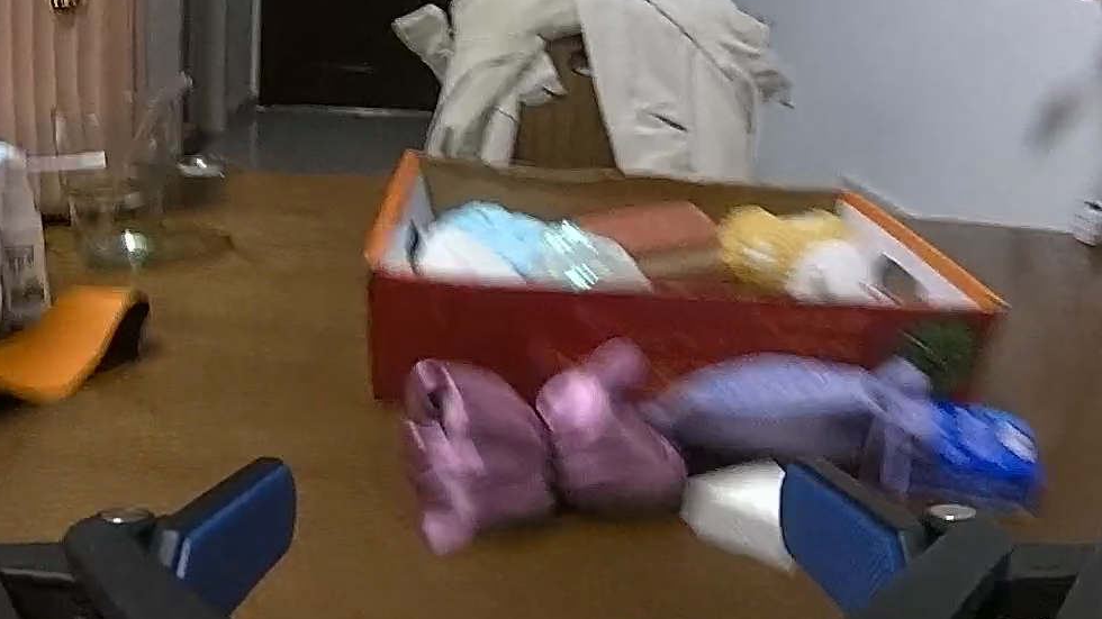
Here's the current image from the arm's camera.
Sweeping across the picture rightward, which of the white wedge or the pink satin pouch gets touched last?
the white wedge

Which of the image's two halves, right or left, should you print if you want the white wedge out of the print?
left

